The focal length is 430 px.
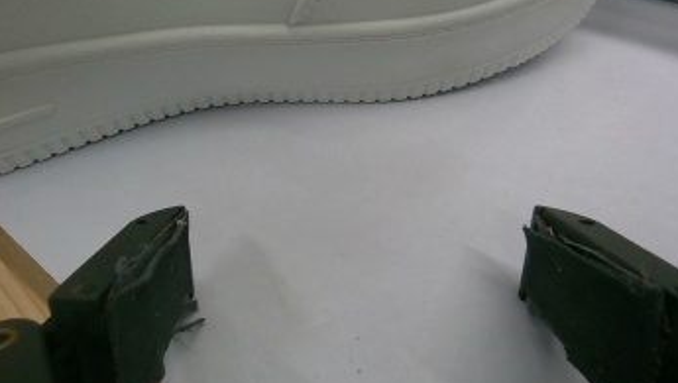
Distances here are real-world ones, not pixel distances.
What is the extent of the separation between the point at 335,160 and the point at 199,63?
0.159 feet

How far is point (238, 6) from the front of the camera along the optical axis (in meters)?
0.113

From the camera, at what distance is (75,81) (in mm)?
113

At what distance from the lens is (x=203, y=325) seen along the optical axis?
0.097 metres

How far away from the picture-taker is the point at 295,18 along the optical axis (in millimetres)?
118

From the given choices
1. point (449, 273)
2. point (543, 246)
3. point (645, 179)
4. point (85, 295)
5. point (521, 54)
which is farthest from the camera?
point (521, 54)

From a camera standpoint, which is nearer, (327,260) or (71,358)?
(71,358)

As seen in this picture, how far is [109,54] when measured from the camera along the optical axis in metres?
0.111

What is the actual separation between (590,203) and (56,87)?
0.493 ft

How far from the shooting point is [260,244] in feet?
0.363

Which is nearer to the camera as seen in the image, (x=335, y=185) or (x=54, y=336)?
(x=54, y=336)

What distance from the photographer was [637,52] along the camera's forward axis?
170mm

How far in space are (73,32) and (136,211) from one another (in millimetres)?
48

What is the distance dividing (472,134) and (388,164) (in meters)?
0.031

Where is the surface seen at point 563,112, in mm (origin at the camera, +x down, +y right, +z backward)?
(-26, 75, -147)

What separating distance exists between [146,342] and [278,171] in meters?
0.069

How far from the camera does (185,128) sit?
0.453 feet

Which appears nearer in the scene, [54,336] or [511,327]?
[54,336]

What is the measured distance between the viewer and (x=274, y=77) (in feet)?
0.435

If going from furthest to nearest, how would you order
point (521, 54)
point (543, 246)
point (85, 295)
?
point (521, 54)
point (543, 246)
point (85, 295)

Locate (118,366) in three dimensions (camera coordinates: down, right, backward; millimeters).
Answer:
(25, -32, -59)

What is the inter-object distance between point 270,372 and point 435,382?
3.5 cm

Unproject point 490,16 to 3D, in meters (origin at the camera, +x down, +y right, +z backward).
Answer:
(-0.053, 0.045, -0.132)
